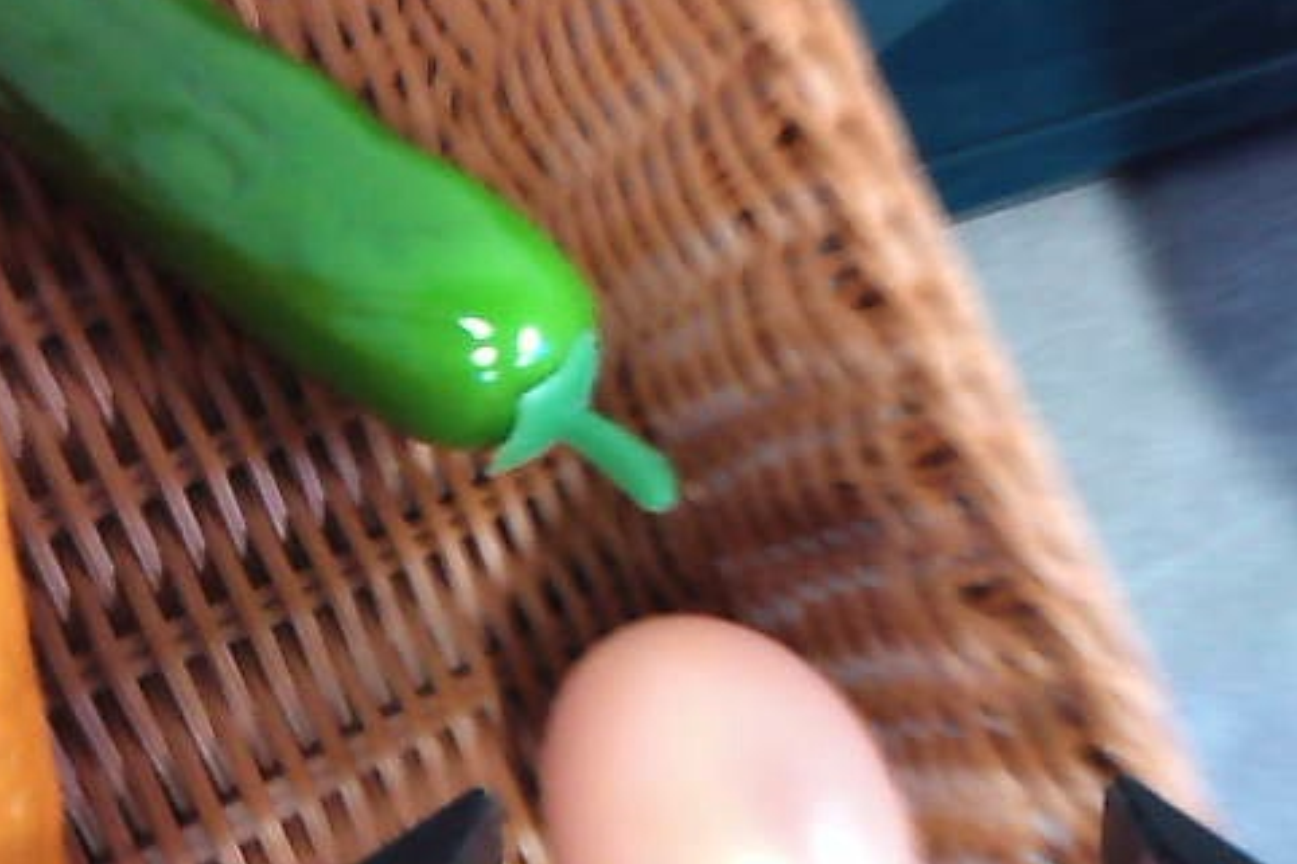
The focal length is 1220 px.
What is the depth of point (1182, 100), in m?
0.25
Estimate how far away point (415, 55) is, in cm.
18.2
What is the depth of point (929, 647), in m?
0.16
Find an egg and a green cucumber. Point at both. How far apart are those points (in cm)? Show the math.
Egg: pixel (735, 830), depth ≈ 14.8 cm
Green cucumber: pixel (251, 160), depth ≈ 14.3 cm
Offset in the image plane ≈ 9.7 cm
Depth offset = 14.8 − 14.3 = 0.5 cm
Straight-line distance = √(offset in the image plane² + depth offset²) = √(9.7² + 0.5²) = 9.7 cm
